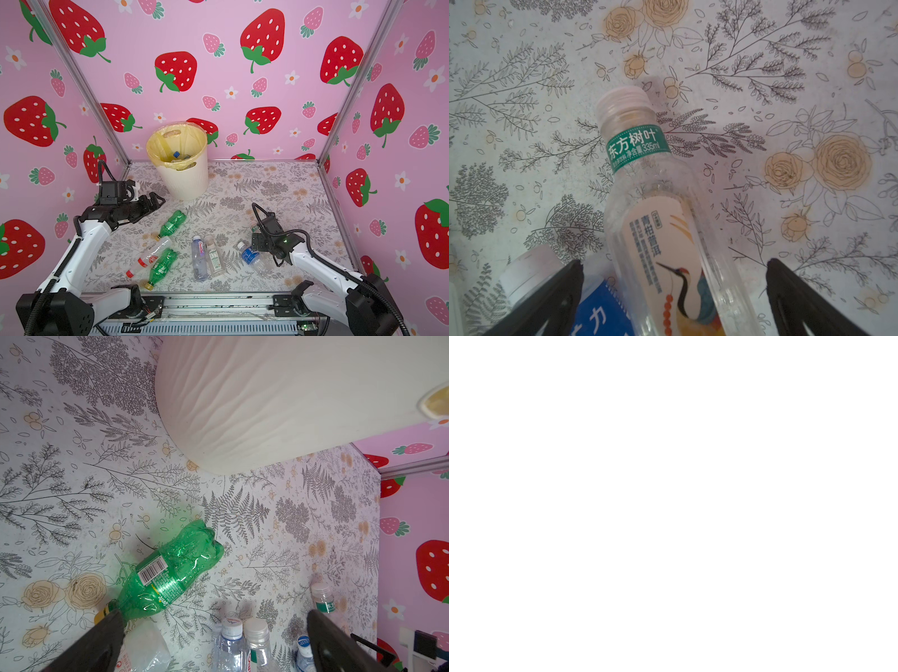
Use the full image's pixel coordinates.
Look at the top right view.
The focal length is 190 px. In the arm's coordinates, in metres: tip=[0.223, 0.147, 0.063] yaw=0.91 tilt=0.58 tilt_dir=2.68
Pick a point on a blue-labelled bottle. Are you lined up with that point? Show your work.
Blue-labelled bottle: at (601, 314)
Where the gripper would land: (673, 271)
Error right in the picture ≈ -0.045 m
Error up in the picture ≈ -0.031 m
Picture right, in the arm's axes = (cos(yaw), sin(yaw)) = (cos(0.91), sin(0.91)) = (0.614, 0.790)
Picture up, in the arm's axes = (-sin(yaw), cos(yaw)) = (-0.790, 0.614)
Move = error right × picture right + error up × picture up = -0.045 × (0.614, 0.790) + (-0.031) × (-0.790, 0.614) = (-0.003, -0.055) m
Target = tip + move = (0.223, 0.147) + (-0.003, -0.055) = (0.220, 0.092) m
Length of the move = √((-0.003)² + (-0.055)²) = 0.055 m
Lined up (within 0.02 m)? 0.055 ≥ 0.02, so no
